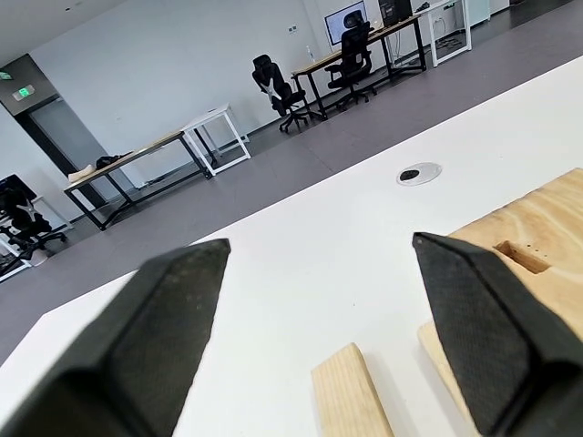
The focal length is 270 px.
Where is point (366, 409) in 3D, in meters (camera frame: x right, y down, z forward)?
(0.037, 0.107, 0.166)

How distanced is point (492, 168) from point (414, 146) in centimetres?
15.4

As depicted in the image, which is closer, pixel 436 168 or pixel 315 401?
pixel 315 401

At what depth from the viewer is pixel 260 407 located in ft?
0.693

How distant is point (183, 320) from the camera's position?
0.225 feet

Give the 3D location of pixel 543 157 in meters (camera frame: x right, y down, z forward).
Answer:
(0.288, -0.091, 0.333)

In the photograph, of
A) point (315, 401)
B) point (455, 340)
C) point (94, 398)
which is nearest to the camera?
point (94, 398)

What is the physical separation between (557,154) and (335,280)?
1.007ft

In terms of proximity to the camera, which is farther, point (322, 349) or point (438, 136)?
point (438, 136)

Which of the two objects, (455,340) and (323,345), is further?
(323,345)

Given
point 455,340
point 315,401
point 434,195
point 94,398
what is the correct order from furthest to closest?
point 434,195, point 315,401, point 455,340, point 94,398

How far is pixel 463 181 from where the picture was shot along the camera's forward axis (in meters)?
0.353

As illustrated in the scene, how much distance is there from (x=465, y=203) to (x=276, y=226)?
0.259 metres

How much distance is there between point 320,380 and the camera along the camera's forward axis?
19.2cm

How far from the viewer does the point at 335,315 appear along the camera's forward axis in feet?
0.837

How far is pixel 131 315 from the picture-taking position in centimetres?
5.3

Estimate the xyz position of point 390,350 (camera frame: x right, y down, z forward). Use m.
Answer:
(0.064, 0.089, 0.208)

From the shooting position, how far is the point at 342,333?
0.778ft

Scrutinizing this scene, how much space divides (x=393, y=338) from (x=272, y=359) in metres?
0.105

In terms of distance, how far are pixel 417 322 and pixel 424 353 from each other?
26 mm

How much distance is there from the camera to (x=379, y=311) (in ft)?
0.787

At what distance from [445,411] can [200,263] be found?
0.572ft

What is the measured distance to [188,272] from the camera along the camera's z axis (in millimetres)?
72
